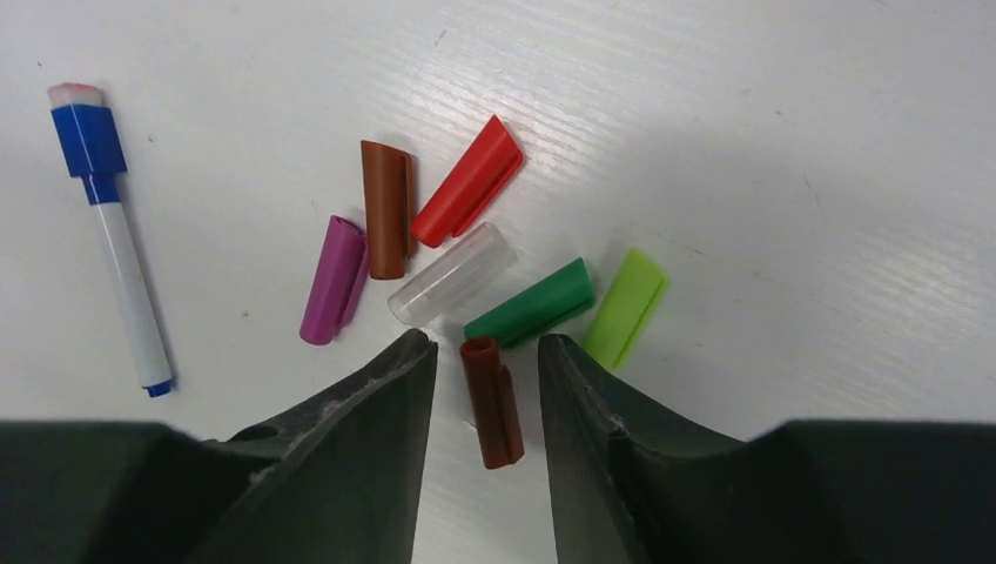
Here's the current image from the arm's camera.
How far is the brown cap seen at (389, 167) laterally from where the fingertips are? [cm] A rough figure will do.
About 3 cm to the left.
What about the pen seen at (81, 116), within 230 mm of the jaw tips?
yep
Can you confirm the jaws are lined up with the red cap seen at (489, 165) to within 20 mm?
nope
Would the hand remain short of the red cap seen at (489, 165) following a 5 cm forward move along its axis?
nope
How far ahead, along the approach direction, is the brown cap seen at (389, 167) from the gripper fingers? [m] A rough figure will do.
0.04 m ahead.
